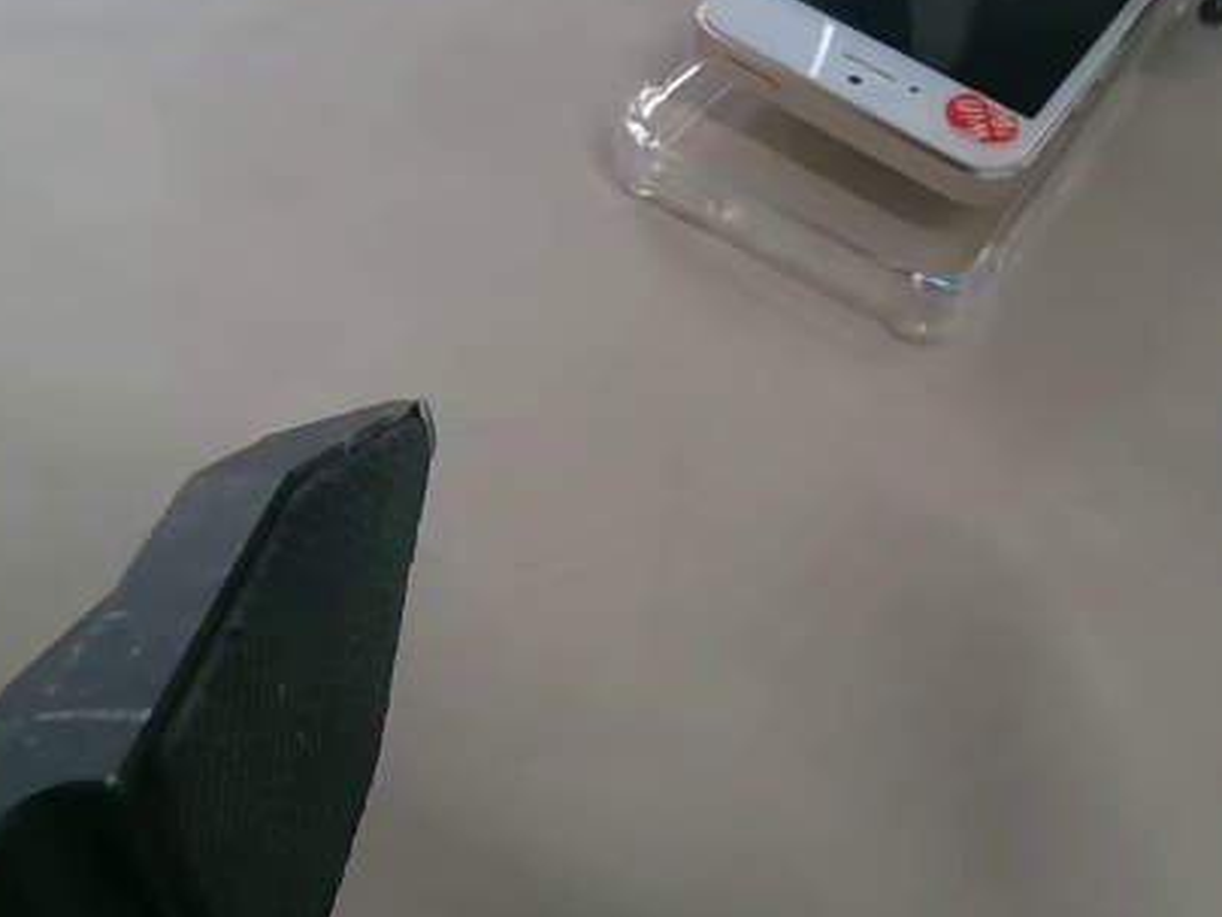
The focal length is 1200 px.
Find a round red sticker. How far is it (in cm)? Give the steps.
Position in the image: (978, 119)
Edges: (948, 103), (1016, 137)
Size in pixels = √((1016 - 948)² + (137 - 103)²) = 76 px
Physical size ≈ 1.0 cm
Depth = focal length · physical size / size in pixels = 1200 · 1.0 / 76 = 15.8 cm
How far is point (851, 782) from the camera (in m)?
0.109
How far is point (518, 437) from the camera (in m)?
0.128
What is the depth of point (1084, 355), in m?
0.152
